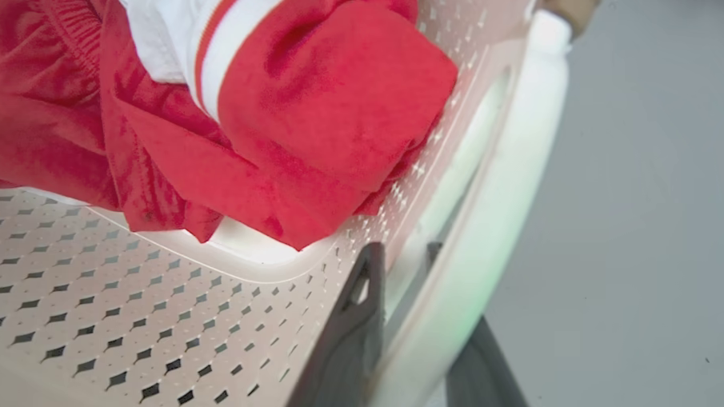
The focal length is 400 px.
**What's the camera depth reading for the surface at (676, 316)?
A. 22.5 cm B. 37.9 cm**
B

**Estimate how far from the lens the surface at (534, 329) is.
A. 101.7 cm B. 23.6 cm C. 38.4 cm D. 62.5 cm**
C

**Any idea how far the surface at (534, 329) is from the surface at (599, 322)?
A. 31.8 cm B. 3.3 cm C. 14.9 cm D. 7.0 cm**
D

